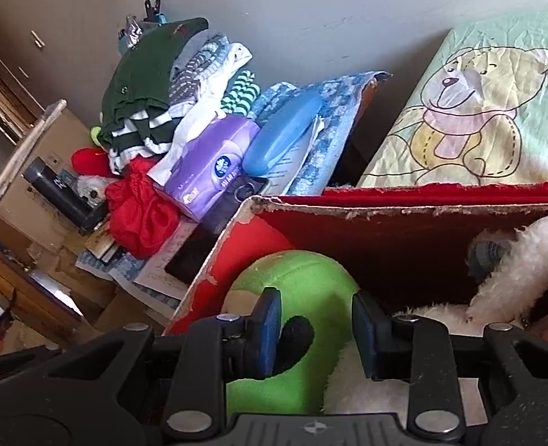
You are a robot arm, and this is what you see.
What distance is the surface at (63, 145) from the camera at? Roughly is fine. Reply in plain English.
Looks like 106 centimeters.
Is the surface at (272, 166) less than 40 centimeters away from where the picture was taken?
no
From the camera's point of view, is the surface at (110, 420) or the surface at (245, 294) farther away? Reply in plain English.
That's the surface at (245, 294).
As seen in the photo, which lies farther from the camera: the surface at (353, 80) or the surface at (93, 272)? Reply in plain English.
The farther one is the surface at (93, 272).
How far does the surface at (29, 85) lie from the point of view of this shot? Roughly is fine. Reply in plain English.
The camera is 199 centimeters from the surface at (29, 85).
